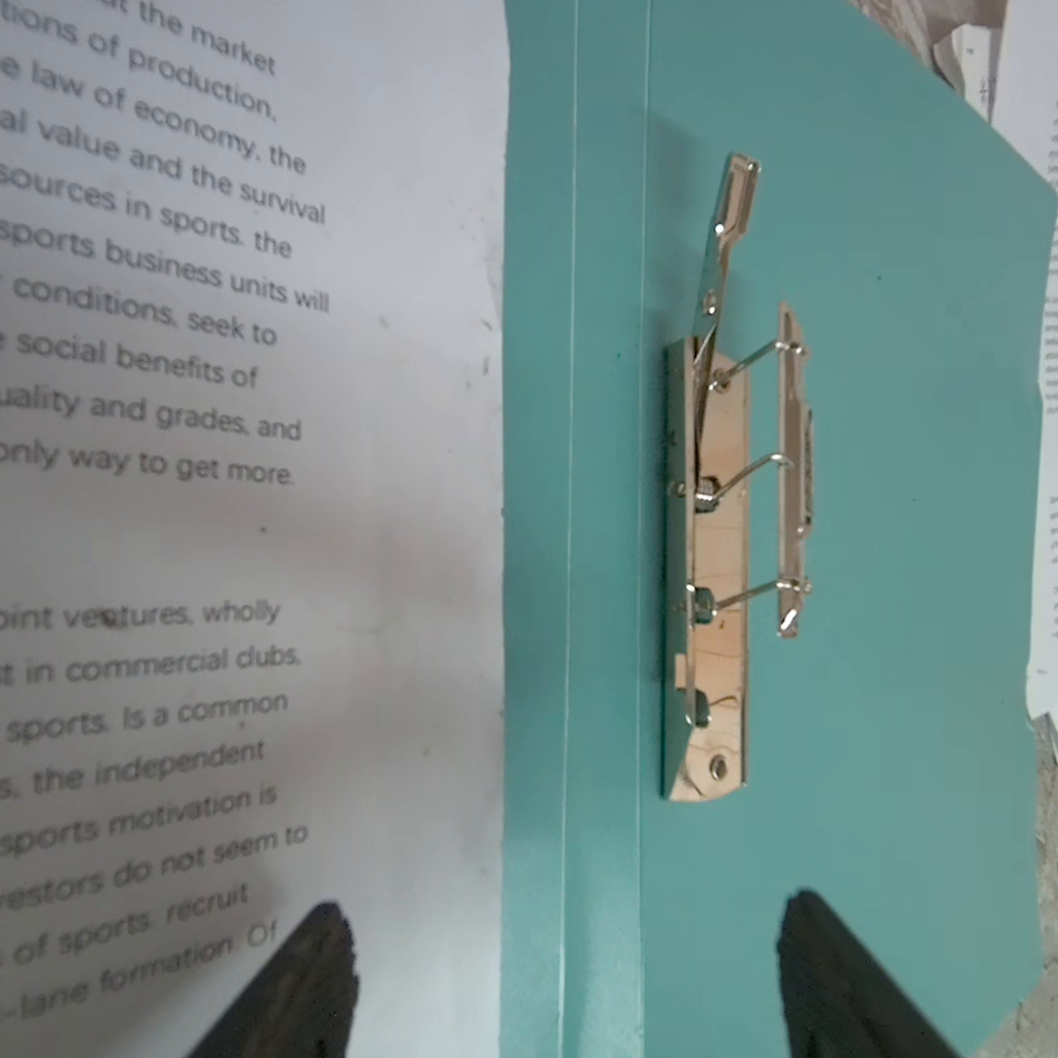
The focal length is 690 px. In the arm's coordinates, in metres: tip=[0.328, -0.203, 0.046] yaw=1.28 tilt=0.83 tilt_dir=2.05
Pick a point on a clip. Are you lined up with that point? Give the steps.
Clip: at (703, 379)
Where the gripper would land if it went straight down: (448, 869)
Error right in the picture ~ 0.057 m
Error up in the picture ~ 0.088 m
Picture right, in the arm's axes = (cos(yaw), sin(yaw)) = (cos(1.28), sin(1.28)) = (0.287, 0.958)
Picture up, in the arm's axes = (-sin(yaw), cos(yaw)) = (-0.958, 0.287)
Move = error right * picture right + error up * picture up = 0.057 * (0.287, 0.958) + 0.088 * (-0.958, 0.287) = (-0.068, 0.080) m
New position = tip + move = (0.328, -0.203) + (-0.068, 0.080) = (0.260, -0.123) m
Distance to move = sqrt((-0.068)**2 + 0.080**2) = 0.105 m
Lined up (within 0.02 m)? 0.105 >= 0.02, so no
